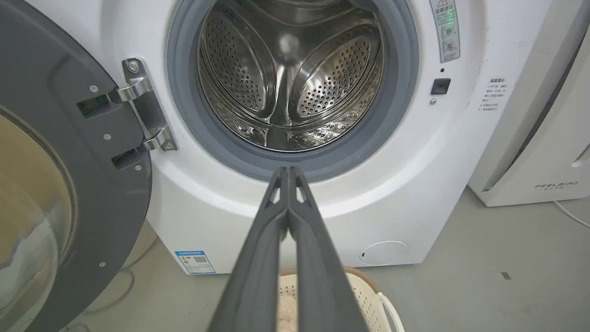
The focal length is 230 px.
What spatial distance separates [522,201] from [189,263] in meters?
1.000

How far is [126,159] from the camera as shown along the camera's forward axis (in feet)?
0.990

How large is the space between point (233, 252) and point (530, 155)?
792 mm

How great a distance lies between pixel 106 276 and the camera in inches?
12.93

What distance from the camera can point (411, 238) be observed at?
1.619 ft

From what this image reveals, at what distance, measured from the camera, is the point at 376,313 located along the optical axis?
403 mm

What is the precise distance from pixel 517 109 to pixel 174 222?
0.875m

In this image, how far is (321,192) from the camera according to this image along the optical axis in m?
0.429

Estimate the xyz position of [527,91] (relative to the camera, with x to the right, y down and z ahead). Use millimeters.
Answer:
(589, -175, 528)

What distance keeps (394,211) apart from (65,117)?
0.506 m

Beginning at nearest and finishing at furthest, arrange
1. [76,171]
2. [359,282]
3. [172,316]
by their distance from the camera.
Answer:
[76,171]
[359,282]
[172,316]

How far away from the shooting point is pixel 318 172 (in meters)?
0.400

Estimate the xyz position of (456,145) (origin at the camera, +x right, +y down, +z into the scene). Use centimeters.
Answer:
(25.6, -2.5, 34.3)

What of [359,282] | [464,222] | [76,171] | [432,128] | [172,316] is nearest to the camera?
[76,171]

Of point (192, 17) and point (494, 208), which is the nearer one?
point (192, 17)

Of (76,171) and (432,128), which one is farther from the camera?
(432,128)

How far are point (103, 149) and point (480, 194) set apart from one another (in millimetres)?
972

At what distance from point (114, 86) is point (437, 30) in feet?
1.312

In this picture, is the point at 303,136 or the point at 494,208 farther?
the point at 494,208

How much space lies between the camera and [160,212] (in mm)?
430

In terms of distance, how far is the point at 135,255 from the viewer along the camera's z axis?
0.669m

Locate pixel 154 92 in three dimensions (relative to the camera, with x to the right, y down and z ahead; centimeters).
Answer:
(-18.9, -9.5, 30.7)

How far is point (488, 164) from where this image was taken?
676 mm
